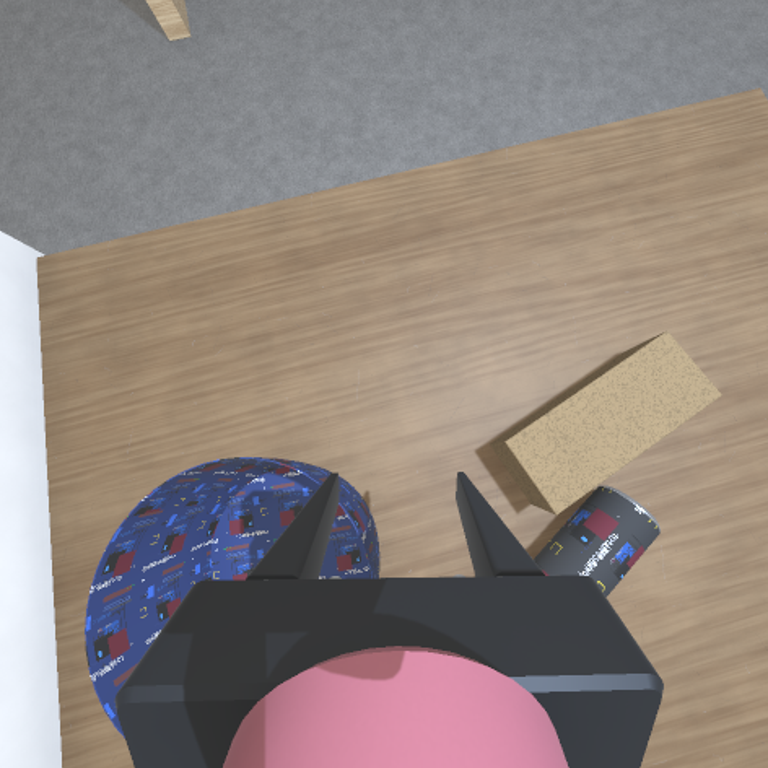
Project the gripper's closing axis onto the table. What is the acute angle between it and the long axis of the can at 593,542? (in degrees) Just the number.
44
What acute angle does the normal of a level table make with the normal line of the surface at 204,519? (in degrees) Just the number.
83
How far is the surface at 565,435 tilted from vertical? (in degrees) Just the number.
90
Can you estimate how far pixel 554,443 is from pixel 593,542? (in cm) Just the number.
10.1
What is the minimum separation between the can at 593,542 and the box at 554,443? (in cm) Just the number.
1.7
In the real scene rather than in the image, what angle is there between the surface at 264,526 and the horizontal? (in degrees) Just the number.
0
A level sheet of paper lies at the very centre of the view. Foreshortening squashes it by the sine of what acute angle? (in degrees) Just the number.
77
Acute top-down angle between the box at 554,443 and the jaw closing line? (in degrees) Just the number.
33
